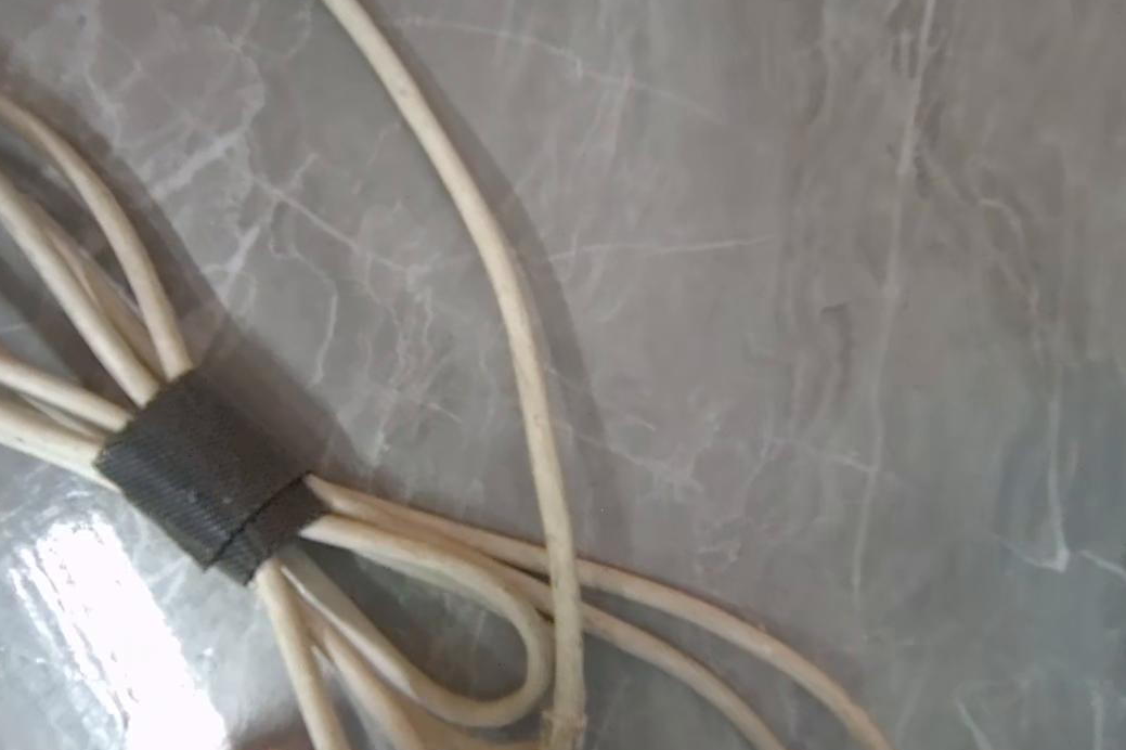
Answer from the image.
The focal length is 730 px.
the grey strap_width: 27 millimeters
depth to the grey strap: 101 millimeters
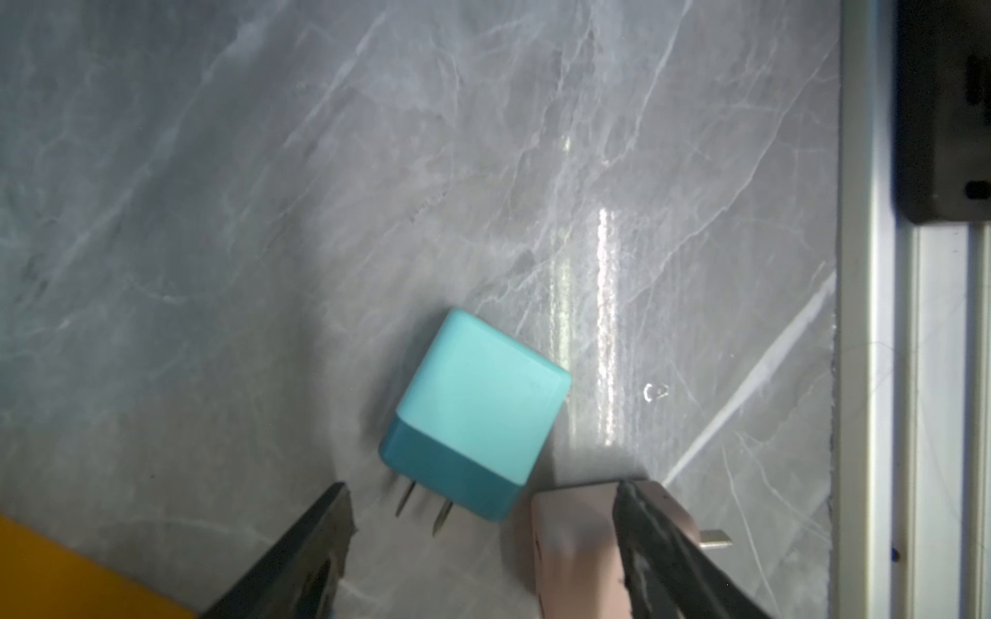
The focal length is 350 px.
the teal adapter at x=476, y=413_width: 40 millimeters
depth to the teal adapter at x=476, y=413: 96 millimeters
